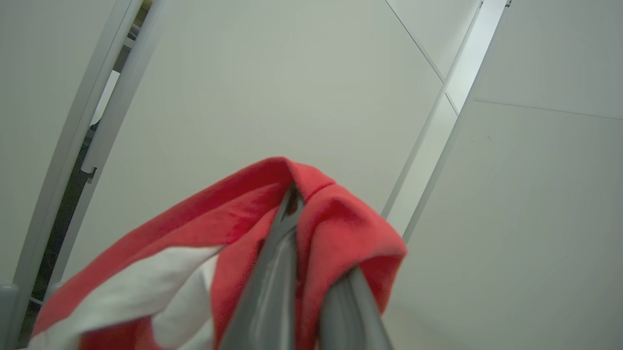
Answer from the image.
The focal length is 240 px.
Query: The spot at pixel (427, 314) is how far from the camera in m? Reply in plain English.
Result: 0.739 m from the camera.
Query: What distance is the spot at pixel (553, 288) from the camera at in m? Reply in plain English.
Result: It's 0.590 m away.
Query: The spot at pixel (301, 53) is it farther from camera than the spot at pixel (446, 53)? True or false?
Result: false
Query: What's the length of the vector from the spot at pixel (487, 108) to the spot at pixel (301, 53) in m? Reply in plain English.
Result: approx 0.652 m
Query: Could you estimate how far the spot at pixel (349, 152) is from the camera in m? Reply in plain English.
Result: Maybe 0.866 m.
